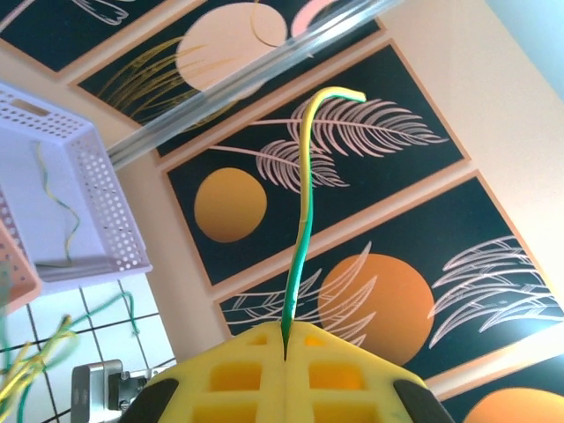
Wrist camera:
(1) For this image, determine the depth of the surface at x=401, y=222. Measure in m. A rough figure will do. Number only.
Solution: 0.72
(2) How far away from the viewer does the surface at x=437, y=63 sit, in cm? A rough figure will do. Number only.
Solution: 75
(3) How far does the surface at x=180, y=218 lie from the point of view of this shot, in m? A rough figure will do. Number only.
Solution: 0.85
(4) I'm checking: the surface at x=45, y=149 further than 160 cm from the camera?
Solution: No.
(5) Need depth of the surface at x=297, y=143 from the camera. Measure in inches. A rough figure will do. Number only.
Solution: 32
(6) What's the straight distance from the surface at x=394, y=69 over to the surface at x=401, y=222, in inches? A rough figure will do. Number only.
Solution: 13
